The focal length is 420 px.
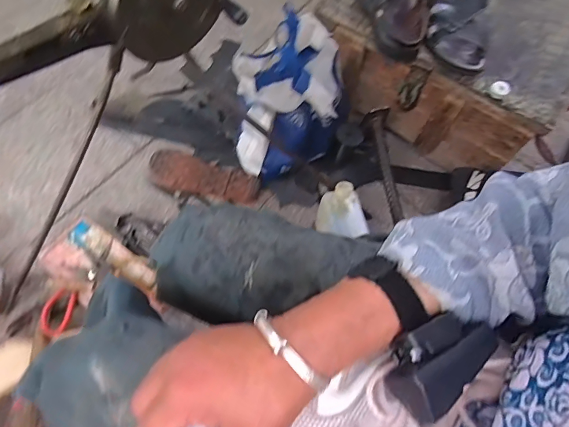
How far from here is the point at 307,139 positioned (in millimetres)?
799

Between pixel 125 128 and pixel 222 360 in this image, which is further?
pixel 125 128

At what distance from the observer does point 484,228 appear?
0.932 ft

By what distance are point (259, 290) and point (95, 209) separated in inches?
22.18

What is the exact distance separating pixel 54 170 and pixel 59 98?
19.8 cm

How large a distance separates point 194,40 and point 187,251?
12.51 inches

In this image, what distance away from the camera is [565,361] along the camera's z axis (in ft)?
0.816

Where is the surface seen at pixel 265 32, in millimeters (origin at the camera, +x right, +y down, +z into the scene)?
(-50, -462, 1045)

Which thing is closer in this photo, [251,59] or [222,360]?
[222,360]

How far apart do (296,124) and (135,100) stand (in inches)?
17.16

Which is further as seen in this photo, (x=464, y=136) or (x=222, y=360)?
(x=464, y=136)

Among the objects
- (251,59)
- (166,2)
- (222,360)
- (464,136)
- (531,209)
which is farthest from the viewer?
(464,136)

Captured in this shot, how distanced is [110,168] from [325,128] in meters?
0.467

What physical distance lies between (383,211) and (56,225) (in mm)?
658

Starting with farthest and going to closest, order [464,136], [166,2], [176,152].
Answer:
[176,152] → [464,136] → [166,2]

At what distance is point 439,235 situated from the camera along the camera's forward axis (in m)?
0.287

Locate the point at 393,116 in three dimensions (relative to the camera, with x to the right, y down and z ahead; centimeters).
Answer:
(22.7, -20.5, 88.4)

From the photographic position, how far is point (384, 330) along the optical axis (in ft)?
0.856

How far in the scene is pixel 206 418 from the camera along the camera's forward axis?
233 mm

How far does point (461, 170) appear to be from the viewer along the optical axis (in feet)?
2.932

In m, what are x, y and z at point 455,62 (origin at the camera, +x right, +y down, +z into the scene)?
(0.291, -0.259, 0.727)

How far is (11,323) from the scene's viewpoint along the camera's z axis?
0.703 meters

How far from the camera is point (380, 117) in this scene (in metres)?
0.820
